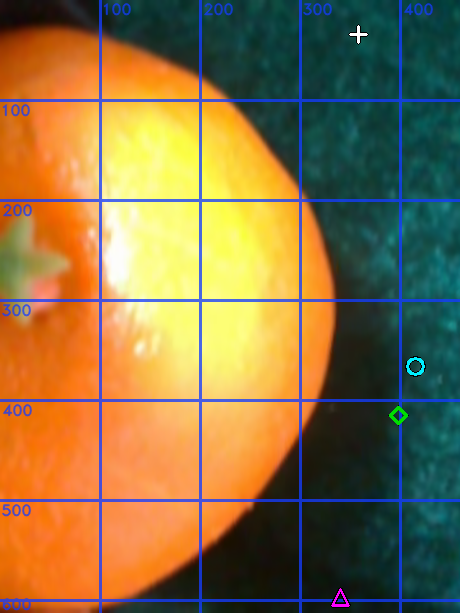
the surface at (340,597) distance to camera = 138 mm.
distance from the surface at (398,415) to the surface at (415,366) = 9 mm.
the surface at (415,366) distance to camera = 140 mm.
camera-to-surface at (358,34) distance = 144 mm.
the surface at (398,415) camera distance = 140 mm.
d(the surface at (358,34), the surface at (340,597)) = 102 mm.
